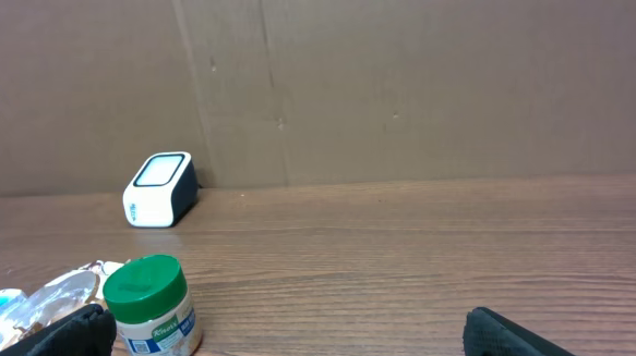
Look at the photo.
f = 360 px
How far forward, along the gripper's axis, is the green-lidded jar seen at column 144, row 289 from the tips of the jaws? 16.0cm
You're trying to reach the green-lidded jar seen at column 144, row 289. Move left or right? left
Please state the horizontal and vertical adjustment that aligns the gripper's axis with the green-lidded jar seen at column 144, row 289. left: 12.6cm, then down: 12.1cm
